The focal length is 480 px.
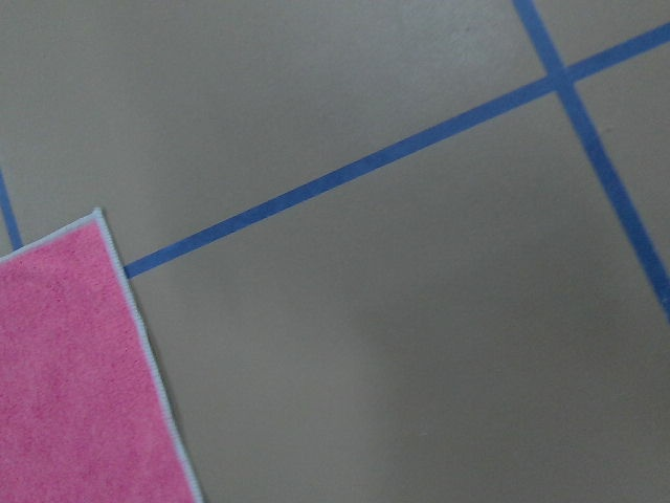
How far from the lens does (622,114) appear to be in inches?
10.81

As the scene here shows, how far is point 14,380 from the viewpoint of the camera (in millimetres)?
363

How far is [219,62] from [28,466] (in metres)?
0.327

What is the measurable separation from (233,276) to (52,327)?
0.490ft

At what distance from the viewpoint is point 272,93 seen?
1.077 feet

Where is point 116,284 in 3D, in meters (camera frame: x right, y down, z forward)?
(-0.158, 0.025, 0.349)

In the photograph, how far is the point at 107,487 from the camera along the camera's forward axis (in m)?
0.338

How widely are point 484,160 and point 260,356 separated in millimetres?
189

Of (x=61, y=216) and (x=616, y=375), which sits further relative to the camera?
(x=61, y=216)

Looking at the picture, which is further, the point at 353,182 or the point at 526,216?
the point at 353,182

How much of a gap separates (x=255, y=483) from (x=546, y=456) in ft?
0.592

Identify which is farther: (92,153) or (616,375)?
(92,153)

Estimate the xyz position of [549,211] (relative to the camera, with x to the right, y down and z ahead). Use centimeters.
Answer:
(12.4, -2.2, 28.1)

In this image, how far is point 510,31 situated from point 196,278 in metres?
0.256

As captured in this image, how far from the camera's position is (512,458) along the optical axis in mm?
278

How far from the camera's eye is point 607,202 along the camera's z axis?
274 mm

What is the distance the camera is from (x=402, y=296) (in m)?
0.299

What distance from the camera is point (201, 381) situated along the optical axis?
32.9 cm

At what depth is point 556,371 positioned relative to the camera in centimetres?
27.5

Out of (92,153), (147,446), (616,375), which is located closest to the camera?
(616,375)

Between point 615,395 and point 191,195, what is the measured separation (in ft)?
0.957

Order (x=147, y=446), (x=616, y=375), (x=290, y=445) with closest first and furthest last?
(x=616, y=375) → (x=290, y=445) → (x=147, y=446)

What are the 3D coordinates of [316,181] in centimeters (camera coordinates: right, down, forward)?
(-1.2, -4.5, 31.7)
